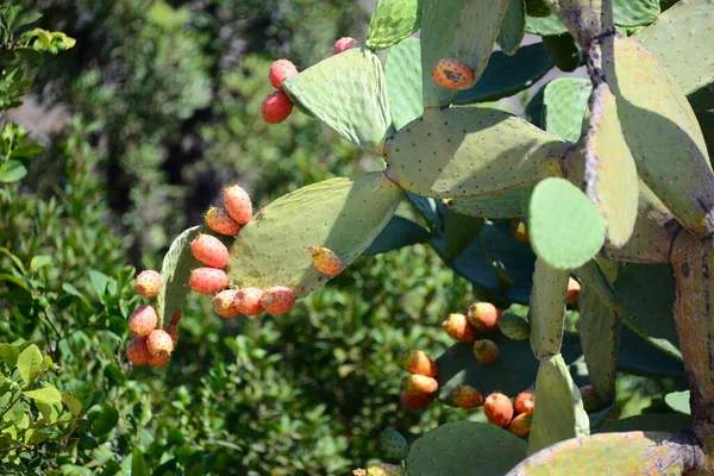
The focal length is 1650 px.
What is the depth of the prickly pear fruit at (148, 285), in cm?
276.2
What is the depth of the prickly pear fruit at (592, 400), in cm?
296.3
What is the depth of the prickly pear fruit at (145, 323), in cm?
277.2
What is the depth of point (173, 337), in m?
2.869
